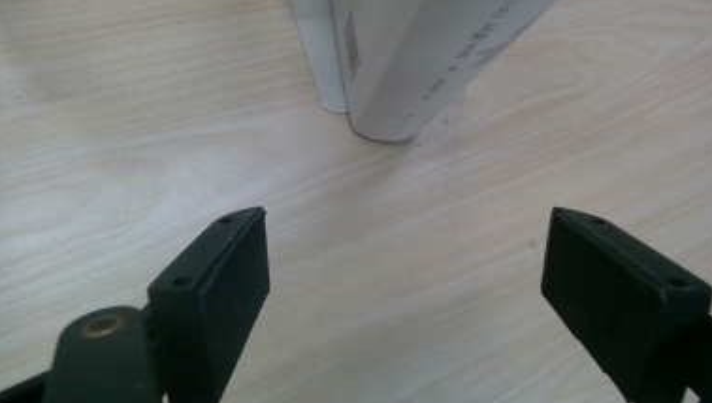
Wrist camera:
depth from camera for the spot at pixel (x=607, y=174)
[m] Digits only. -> 0.249
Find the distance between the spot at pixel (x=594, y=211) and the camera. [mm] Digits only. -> 242
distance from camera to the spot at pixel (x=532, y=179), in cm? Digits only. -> 23.6
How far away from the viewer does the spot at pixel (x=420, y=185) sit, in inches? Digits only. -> 8.6
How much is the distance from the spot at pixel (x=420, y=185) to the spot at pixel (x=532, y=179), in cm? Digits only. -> 7.0
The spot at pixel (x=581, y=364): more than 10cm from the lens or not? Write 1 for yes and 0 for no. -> 1
